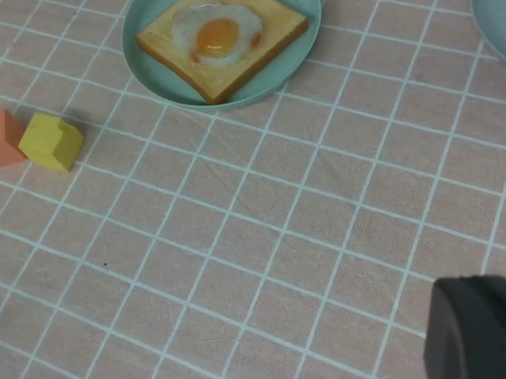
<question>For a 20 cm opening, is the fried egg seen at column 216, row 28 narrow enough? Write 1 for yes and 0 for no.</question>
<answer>1</answer>
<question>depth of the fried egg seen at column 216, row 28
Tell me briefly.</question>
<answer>Maybe 54.7 cm.</answer>
